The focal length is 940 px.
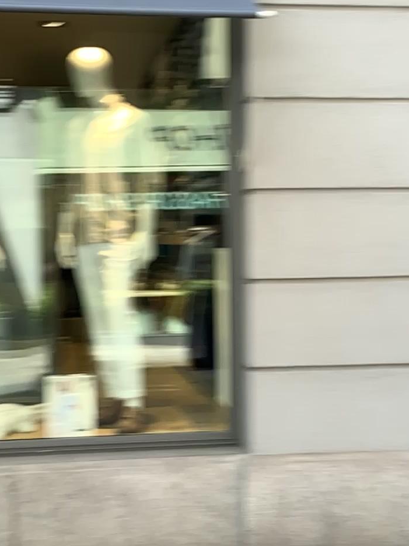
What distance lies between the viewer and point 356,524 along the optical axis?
14.0 ft

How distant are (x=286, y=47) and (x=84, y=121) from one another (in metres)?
1.10

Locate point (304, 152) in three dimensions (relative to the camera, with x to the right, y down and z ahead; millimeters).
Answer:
(446, -539, 4193)

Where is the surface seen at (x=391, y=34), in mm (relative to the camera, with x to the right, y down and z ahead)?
(843, -1075, 4221)

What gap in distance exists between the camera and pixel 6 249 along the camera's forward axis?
467cm

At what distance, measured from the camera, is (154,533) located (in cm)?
419

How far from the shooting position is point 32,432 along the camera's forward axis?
14.3ft

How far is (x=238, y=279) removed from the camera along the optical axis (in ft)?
13.9

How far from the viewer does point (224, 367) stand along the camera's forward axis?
4.35 meters

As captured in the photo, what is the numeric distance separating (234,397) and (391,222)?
108 centimetres

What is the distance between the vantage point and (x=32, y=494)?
412cm

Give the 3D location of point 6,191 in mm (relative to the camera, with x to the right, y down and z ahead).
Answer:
(-976, -399, 4661)

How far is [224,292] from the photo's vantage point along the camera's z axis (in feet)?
14.1

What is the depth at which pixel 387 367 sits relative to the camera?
14.0 ft
